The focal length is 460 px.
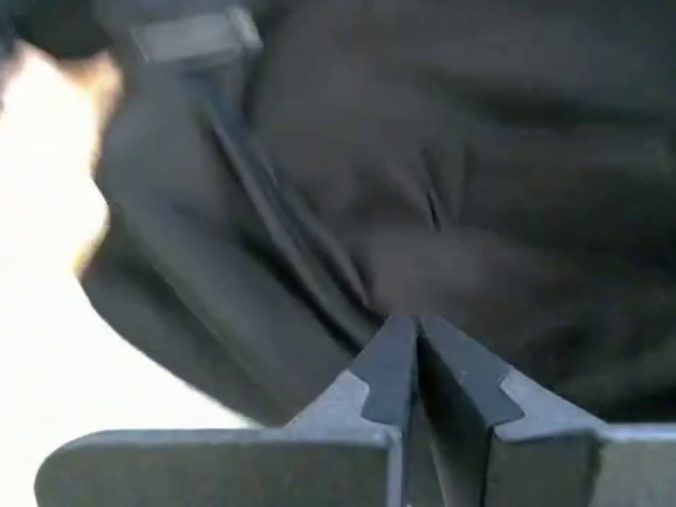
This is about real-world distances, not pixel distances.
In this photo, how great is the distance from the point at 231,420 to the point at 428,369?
0.625 ft

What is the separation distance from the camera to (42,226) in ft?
1.239

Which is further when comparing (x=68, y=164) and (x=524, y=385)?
(x=68, y=164)

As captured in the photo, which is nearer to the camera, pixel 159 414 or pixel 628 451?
pixel 628 451

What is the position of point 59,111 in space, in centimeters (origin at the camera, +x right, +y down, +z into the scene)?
(-24.7, -12.6, 42.6)

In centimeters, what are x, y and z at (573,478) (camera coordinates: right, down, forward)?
(2.1, 2.0, 3.8)

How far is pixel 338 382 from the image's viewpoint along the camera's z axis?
7.0 cm

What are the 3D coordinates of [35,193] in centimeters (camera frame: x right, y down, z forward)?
(-25.0, -5.0, 39.7)

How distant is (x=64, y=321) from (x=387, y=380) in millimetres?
328

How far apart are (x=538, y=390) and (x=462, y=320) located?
6.19 inches

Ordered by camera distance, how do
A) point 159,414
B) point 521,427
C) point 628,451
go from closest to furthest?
point 628,451 < point 521,427 < point 159,414

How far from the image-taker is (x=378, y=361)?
7.7 cm

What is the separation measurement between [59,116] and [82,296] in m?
0.191

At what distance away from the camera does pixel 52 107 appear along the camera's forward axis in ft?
1.417

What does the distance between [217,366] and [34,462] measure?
146 millimetres

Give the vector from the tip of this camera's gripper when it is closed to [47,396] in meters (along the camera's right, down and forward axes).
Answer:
(-0.210, 0.075, 0.206)

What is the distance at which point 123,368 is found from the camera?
29.3cm

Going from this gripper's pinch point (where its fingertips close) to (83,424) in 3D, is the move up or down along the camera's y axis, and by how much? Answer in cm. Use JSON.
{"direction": "down", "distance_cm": 8.7}

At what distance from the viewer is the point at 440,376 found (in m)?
0.080

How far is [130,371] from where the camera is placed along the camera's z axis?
29.0 centimetres

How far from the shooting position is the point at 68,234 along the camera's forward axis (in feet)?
1.184

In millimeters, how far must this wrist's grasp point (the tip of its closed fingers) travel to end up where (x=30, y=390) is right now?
320

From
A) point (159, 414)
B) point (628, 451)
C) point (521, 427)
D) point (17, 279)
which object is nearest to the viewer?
point (628, 451)

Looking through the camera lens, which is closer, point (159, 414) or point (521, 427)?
point (521, 427)

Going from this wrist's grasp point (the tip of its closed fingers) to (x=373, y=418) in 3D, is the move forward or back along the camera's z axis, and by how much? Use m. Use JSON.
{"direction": "back", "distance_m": 0.049}

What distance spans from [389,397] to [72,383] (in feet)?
1.013

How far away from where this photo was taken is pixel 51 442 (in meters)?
0.298
